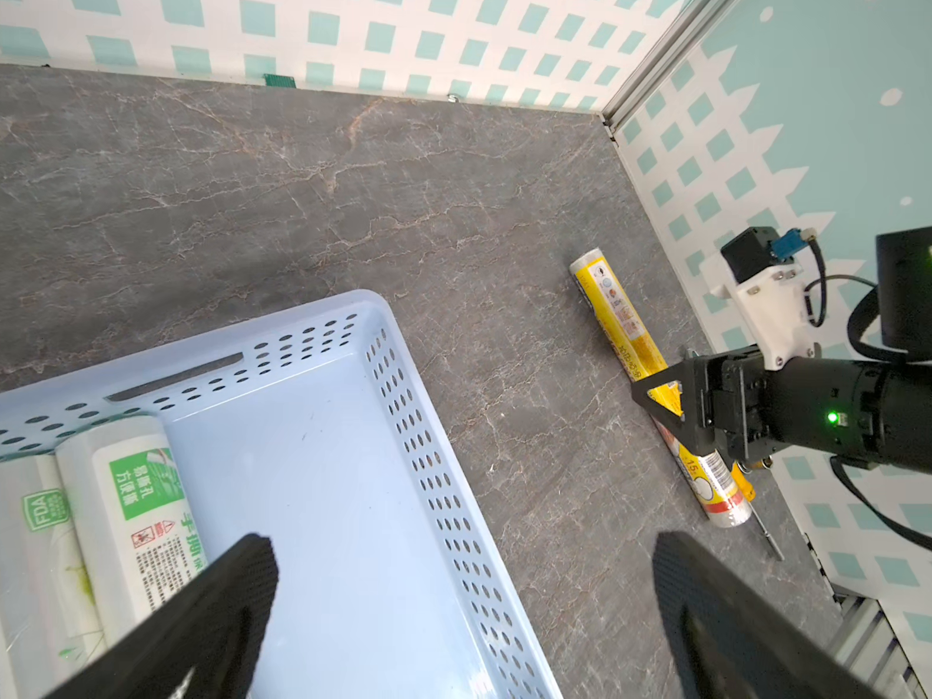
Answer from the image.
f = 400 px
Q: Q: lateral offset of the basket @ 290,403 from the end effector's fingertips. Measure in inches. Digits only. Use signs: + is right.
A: -5.0
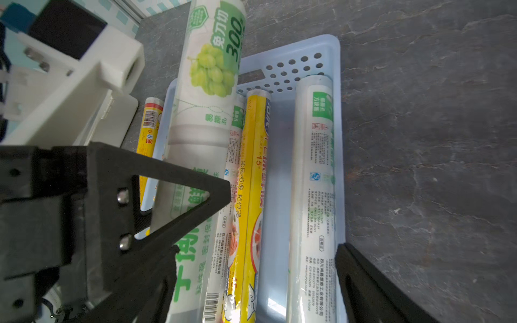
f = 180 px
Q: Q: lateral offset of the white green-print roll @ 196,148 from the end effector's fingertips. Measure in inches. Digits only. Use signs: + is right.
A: -1.6
